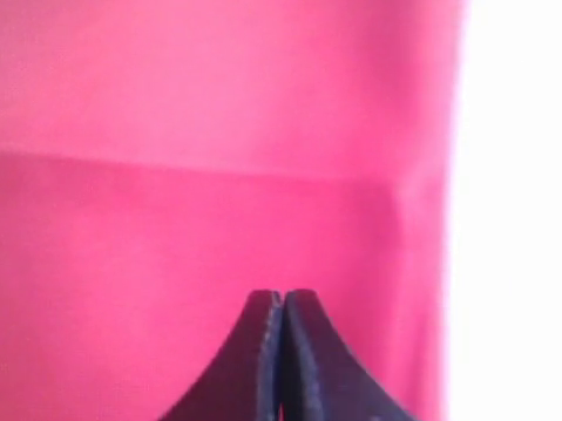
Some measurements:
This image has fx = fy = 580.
The point at x=21, y=420 closer than 9 centimeters to the lens?
a: Yes
b: No
=> b: No
Please verify whether the lens is less than 15 centimeters from the fabric near x=176, y=88.
a: No
b: Yes
=> a: No
how far away is the point at x=17, y=407 from the camera in this shot
a: 19 centimeters
b: 5 centimeters
c: 10 centimeters
=> a: 19 centimeters
What's the range from the camera to the point at x=542, y=212?
a: 59 centimeters
b: 28 centimeters
c: 41 centimeters
d: 20 centimeters
=> d: 20 centimeters
Say the depth of the point at x=379, y=199.
a: 8 centimeters
b: 12 centimeters
c: 19 centimeters
=> c: 19 centimeters
